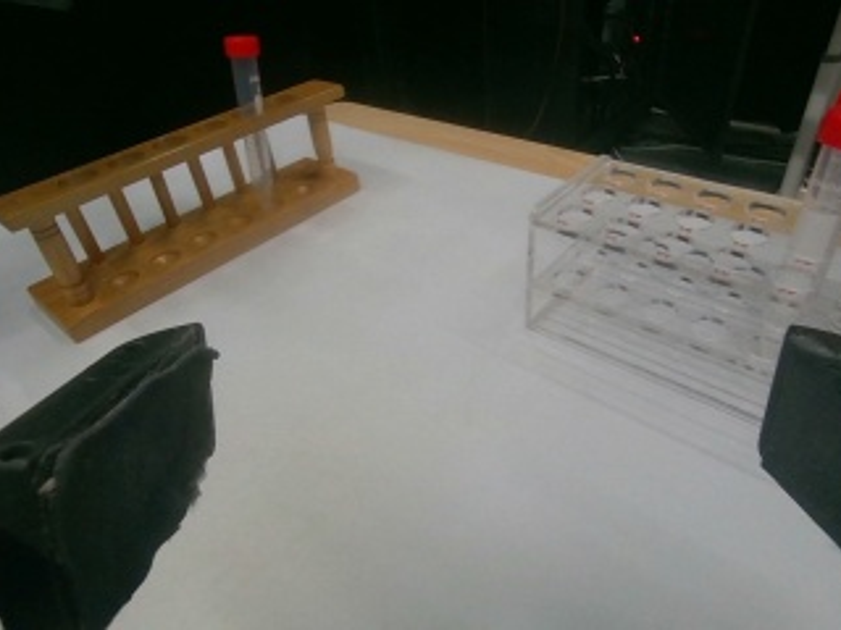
the wooden rack real-world length = 216 mm
width of the wooden rack = 91 mm
